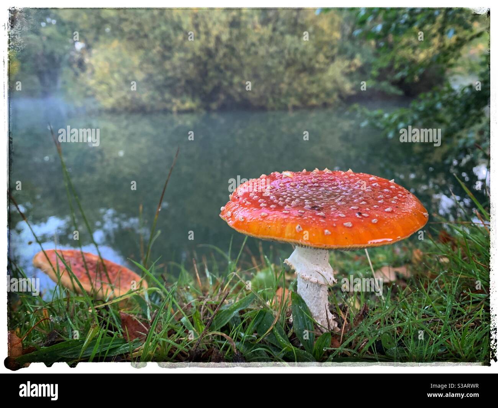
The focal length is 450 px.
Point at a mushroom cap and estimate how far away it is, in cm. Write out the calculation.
Position in the image: (324, 209)
Opposite edges: (224, 206), (427, 213)
Size in pixels = √((427 − 224)² + (213 − 206)²) = 203 px
Physical size ≈ 14.1 cm
Depth = focal length × physical size / size in pixels = 450 × 14.1 / 203 = 31.3 cm
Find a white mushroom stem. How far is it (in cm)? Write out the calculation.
Position in the image: (313, 281)
Opposite edges: (305, 247), (326, 329)
Size in pixels = √((326 − 305)² + (329 − 247)²) = 85 px
Physical size ≈ 6.7 cm
Depth = focal length × physical size / size in pixels = 450 × 6.7 / 85 = 35.5 cm
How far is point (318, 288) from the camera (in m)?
0.358
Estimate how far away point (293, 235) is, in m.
0.292
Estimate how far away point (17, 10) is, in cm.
36.2
